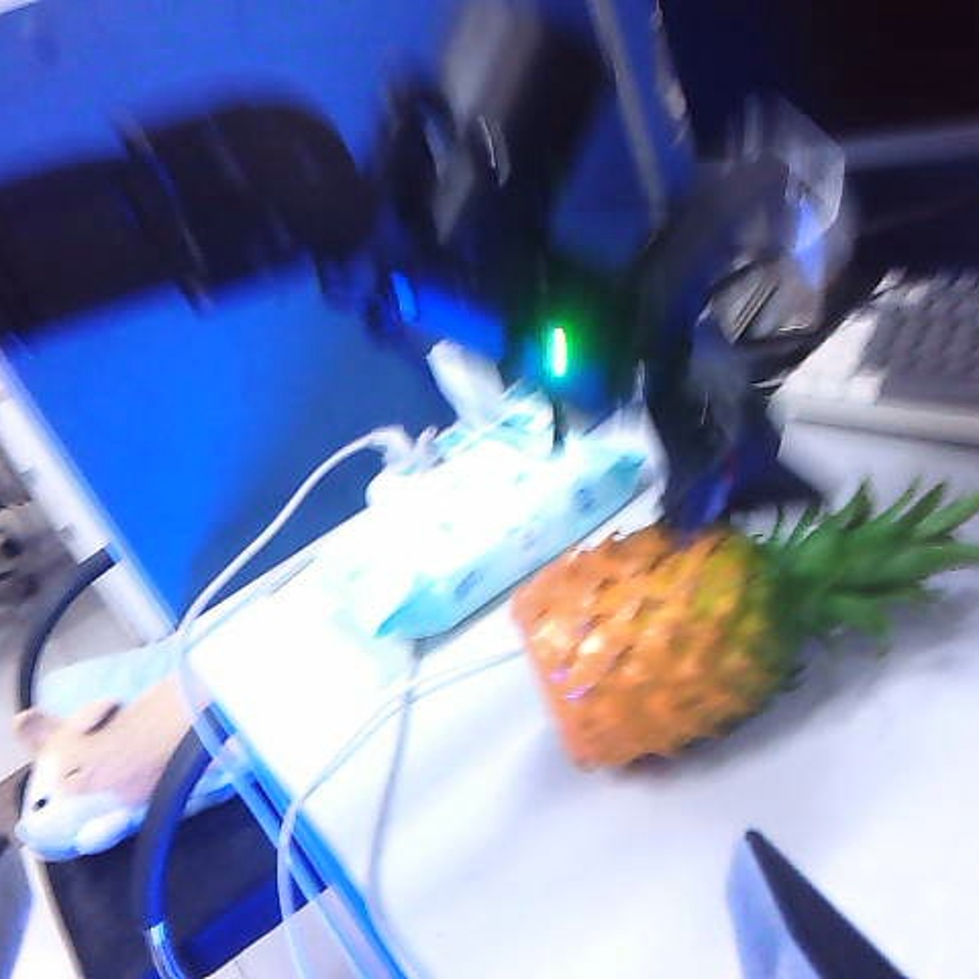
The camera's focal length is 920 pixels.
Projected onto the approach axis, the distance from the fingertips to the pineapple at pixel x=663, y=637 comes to 0.248 m.
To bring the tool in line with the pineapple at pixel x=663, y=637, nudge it right.
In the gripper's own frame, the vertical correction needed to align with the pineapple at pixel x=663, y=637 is 0.183 m down.
